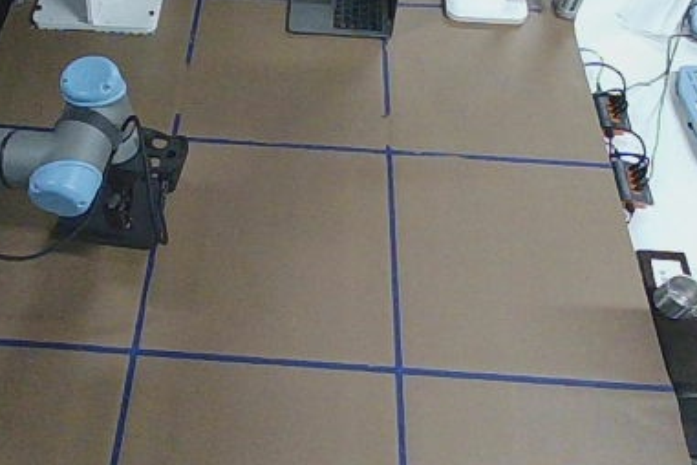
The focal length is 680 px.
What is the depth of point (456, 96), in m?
1.31
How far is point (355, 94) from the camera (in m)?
1.32
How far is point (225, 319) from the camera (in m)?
1.05
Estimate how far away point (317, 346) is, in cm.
102.9
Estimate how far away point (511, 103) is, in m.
1.31
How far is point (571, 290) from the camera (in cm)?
108.2
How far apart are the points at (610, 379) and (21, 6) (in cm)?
130.6
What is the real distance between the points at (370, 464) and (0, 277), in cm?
63.8
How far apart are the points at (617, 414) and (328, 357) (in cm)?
41.8
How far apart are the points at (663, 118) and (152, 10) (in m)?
1.09
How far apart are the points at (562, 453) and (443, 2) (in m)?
0.92
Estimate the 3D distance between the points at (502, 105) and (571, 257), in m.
0.33
